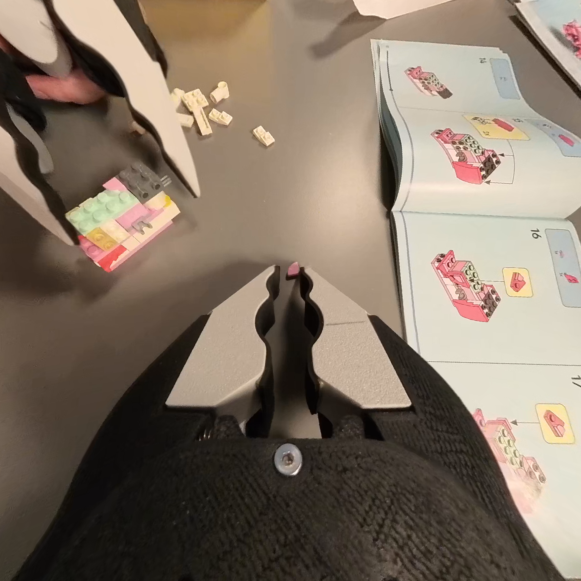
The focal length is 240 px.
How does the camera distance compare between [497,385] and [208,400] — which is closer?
[208,400]

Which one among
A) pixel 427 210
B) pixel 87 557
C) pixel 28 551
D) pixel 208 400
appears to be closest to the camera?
pixel 87 557

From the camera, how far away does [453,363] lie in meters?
0.141

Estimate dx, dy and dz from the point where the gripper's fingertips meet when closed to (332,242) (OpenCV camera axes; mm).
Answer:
(28, -19, 10)

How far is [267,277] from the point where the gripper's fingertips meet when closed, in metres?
0.036

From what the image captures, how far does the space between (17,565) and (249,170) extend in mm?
239

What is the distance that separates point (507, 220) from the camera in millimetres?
170

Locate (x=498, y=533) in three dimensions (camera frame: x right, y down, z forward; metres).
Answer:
(0.035, 0.041, 0.041)

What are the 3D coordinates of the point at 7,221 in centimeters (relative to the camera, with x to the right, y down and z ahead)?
(-18.4, -4.5, 15.8)

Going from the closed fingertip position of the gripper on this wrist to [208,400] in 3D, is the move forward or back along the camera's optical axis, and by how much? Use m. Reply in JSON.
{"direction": "back", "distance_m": 0.088}

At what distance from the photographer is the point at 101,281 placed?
149 millimetres

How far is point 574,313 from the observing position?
0.153m

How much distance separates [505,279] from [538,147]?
92 millimetres

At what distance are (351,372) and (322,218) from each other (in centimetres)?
12.1

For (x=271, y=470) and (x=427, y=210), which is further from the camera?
(x=427, y=210)

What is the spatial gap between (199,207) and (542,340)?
23.3cm

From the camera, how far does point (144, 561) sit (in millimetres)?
38

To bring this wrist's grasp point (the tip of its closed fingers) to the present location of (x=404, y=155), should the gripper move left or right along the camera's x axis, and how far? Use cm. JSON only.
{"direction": "right", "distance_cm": 7.5}

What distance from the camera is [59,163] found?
0.173 m

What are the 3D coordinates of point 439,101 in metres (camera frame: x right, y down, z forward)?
(0.123, -0.156, 0.201)

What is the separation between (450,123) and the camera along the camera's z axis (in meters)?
0.175

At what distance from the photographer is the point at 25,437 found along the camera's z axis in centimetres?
12.2

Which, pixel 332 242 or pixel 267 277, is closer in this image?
pixel 267 277

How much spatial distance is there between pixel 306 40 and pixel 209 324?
283mm

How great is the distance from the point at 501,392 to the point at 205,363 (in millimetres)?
162

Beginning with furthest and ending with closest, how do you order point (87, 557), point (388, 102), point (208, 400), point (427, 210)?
point (388, 102), point (427, 210), point (208, 400), point (87, 557)

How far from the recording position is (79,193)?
0.167 meters
